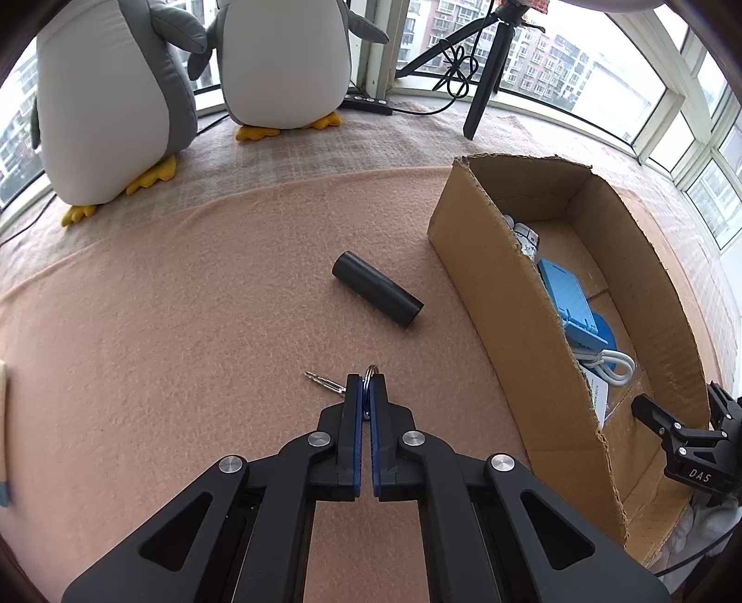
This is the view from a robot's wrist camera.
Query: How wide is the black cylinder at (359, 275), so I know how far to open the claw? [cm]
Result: 1.6 centimeters
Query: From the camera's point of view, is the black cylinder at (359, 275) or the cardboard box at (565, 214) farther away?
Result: the cardboard box
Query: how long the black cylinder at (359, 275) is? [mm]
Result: 50 millimeters
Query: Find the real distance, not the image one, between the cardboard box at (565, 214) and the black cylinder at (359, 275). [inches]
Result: 8.4 inches
